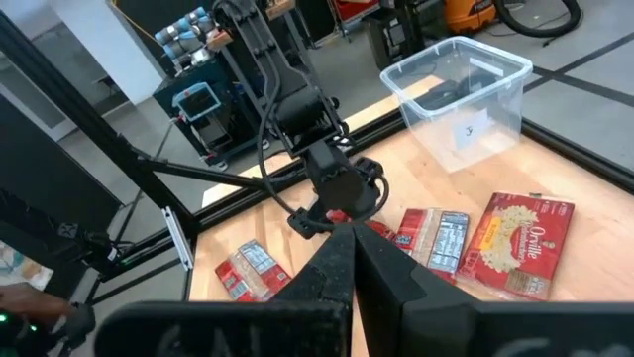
Would the popcorn bag seen at <509, 262> remain out ahead of the end effector after it moves 300 millimeters forward?
Answer:
No.
Tell me the sideways distance I'd have to cover to line up with the popcorn bag seen at <509, 262>.
Answer:
It's 238 millimeters to the right.
